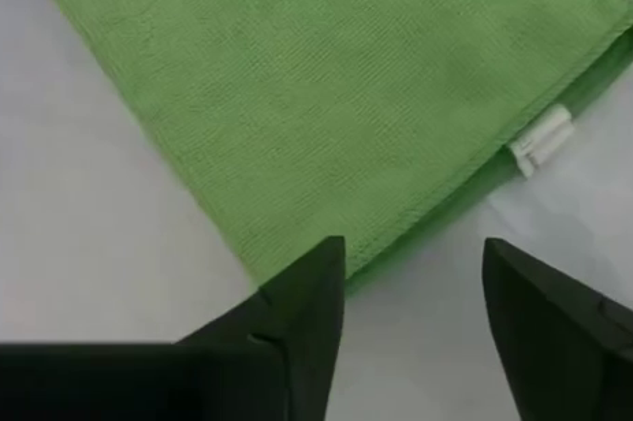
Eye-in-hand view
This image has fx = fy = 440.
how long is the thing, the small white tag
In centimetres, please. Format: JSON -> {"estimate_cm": 2.3}
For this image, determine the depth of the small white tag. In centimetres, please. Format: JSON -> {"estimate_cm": 14.2}
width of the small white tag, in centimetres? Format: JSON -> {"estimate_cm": 1.2}
